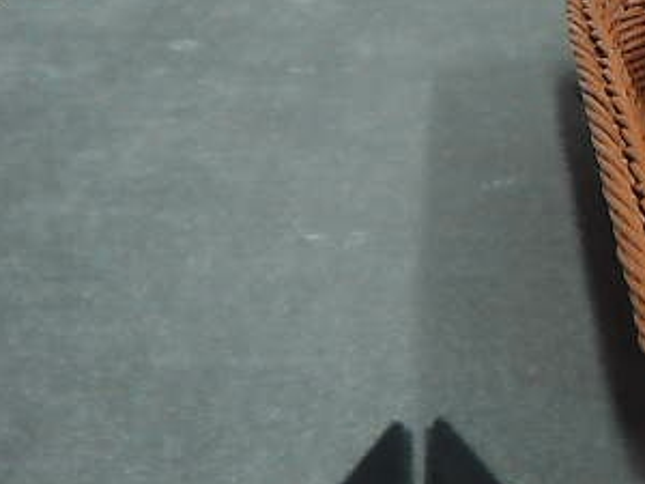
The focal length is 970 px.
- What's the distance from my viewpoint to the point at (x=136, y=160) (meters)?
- about 0.429 m
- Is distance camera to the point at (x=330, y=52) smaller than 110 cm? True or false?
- true
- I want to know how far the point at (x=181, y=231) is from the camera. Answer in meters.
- about 0.381 m
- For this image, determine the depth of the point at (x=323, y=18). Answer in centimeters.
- about 55.6 cm
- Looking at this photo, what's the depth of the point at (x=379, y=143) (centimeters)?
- about 42.8 cm
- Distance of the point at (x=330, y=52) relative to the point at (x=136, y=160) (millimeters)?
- about 134 mm
